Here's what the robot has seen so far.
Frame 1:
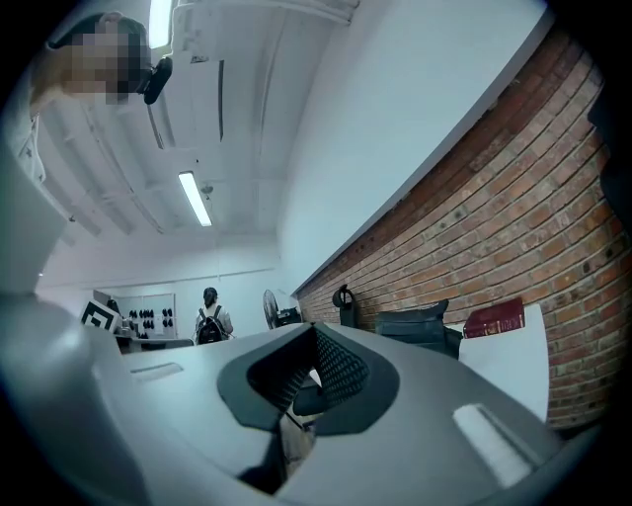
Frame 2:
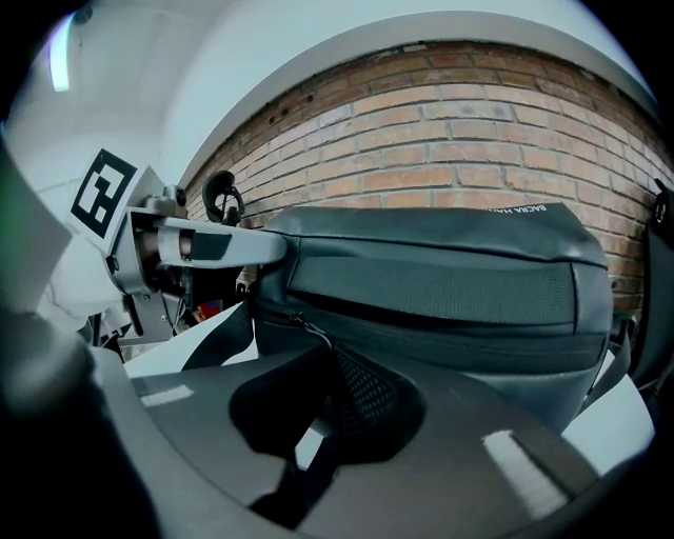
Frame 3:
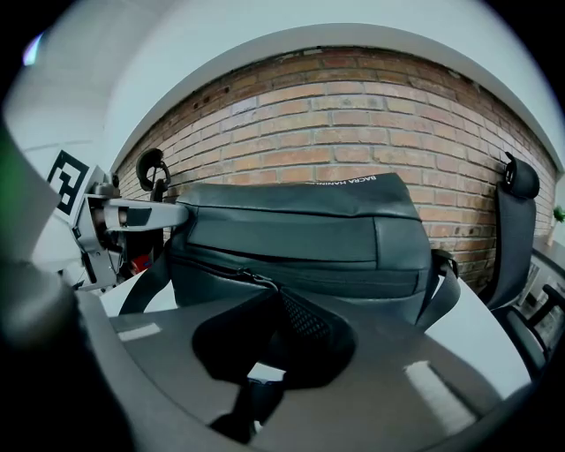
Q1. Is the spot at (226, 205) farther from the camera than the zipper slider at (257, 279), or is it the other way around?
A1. the spot at (226, 205)

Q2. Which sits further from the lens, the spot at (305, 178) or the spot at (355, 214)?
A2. the spot at (305, 178)

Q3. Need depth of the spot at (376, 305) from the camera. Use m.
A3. around 0.09 m

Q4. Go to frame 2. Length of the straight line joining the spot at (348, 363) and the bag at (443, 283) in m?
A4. around 0.08 m

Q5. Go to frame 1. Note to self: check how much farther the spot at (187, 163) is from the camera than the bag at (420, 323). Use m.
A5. around 1.23 m

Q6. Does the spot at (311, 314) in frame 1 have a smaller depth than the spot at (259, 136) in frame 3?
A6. no

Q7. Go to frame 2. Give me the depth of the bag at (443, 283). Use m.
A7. around 0.09 m

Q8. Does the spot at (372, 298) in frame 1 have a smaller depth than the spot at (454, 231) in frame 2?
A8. no

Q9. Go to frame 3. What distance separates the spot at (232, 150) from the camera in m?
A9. around 0.47 m

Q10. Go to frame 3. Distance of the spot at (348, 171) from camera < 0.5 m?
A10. yes

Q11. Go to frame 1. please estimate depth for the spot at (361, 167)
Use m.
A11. around 0.80 m

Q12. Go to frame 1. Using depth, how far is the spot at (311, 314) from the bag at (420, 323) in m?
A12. around 2.22 m

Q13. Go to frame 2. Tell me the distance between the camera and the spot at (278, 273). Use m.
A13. around 0.14 m

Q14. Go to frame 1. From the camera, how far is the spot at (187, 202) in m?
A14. around 2.31 m

